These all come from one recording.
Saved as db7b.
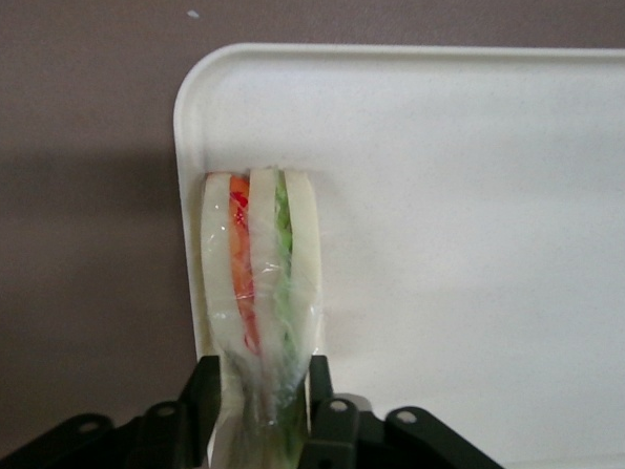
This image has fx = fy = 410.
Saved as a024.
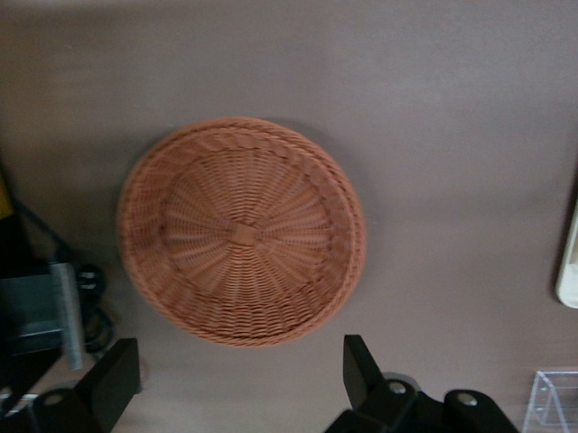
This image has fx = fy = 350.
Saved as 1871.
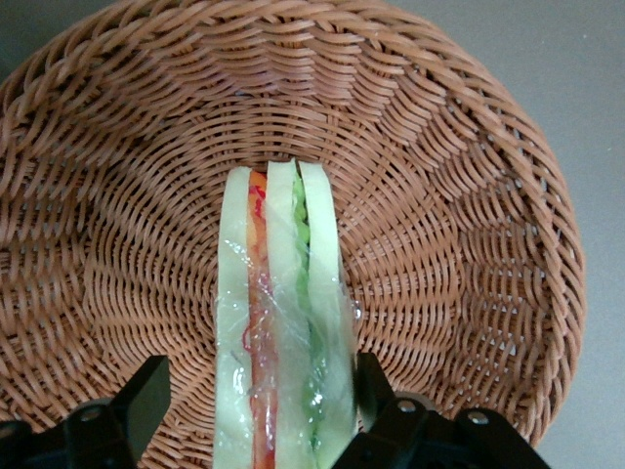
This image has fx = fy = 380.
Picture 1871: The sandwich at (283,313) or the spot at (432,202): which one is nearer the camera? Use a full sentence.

Of the spot at (432,202) and the sandwich at (283,313), the one nearer the lens is the sandwich at (283,313).

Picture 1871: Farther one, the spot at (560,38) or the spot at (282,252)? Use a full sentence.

Between the spot at (560,38) and the spot at (282,252), the one lying at greater depth is the spot at (560,38).

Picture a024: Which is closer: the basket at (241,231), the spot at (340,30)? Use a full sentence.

Between the basket at (241,231) and the spot at (340,30), the lens is nearest to the spot at (340,30).

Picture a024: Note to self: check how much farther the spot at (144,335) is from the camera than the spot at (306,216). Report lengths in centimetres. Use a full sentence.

Depth-wise, the spot at (144,335) exceeds the spot at (306,216) by 8.8 cm.

